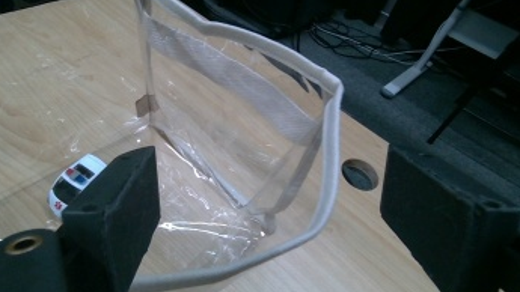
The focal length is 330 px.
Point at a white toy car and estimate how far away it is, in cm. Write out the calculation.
Location: (79, 175)
Edges: (50, 206), (95, 157)
Span in the image = sqrt((95 - 50)^2 + (206 - 157)^2) = 67 px
True span: about 5.9 cm
Depth = focal length * true span / span in the image = 330 * 5.9 / 67 = 29.1 cm
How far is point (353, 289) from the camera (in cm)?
31.4
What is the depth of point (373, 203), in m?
0.384
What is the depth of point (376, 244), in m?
0.350
